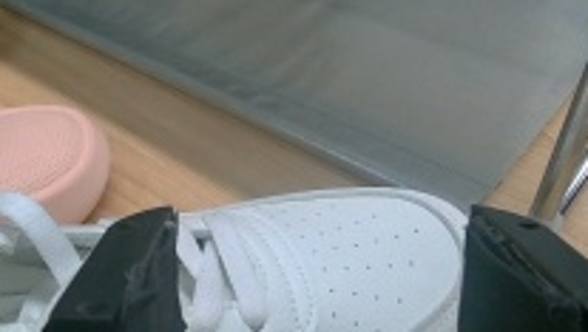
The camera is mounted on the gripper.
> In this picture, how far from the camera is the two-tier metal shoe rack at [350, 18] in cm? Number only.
41.7
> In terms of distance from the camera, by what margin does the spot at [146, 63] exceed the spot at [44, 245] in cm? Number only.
22.5
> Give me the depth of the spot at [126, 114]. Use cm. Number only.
34.9
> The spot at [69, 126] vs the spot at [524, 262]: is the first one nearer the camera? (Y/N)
N.
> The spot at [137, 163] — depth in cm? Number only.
31.9
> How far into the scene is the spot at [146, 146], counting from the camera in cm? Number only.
32.9
